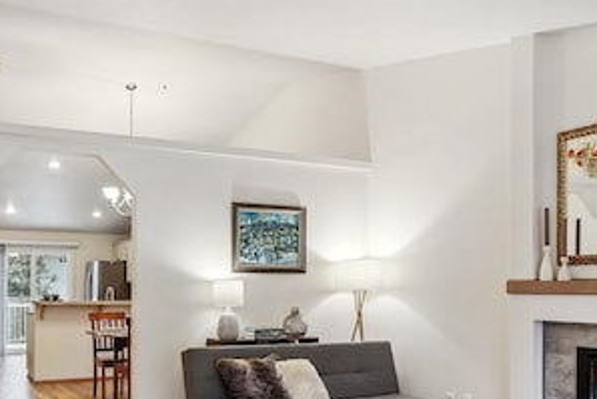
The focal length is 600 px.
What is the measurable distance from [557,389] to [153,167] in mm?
3243

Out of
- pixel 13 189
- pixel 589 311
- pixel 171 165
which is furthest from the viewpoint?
pixel 13 189

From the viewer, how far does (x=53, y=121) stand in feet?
22.4

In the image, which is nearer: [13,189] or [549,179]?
[549,179]

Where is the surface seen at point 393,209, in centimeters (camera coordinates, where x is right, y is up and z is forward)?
(78, -11, 550)

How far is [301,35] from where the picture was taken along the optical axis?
14.8ft

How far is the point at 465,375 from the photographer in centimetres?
475

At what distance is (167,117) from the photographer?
709 centimetres

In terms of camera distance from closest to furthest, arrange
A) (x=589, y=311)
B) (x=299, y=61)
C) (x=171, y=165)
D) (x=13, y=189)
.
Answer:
(x=589, y=311) < (x=171, y=165) < (x=299, y=61) < (x=13, y=189)

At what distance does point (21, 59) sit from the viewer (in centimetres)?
520

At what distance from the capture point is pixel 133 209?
459 cm

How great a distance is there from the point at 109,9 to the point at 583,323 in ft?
11.8

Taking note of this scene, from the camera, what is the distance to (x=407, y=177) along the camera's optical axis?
540 cm

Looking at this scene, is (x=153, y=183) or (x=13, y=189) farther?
(x=13, y=189)

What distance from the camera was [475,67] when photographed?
16.1ft

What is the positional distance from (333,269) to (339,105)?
1683 mm

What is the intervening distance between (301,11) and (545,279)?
2.33m

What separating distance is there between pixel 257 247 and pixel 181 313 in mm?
896

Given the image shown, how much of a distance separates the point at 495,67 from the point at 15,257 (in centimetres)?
883

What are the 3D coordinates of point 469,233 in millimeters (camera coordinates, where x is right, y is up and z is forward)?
(1248, -286, 4861)

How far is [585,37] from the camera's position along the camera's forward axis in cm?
439

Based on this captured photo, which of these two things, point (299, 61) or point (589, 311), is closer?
point (589, 311)

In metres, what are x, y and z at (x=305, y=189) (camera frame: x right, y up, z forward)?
(0.03, 0.07, 5.49)
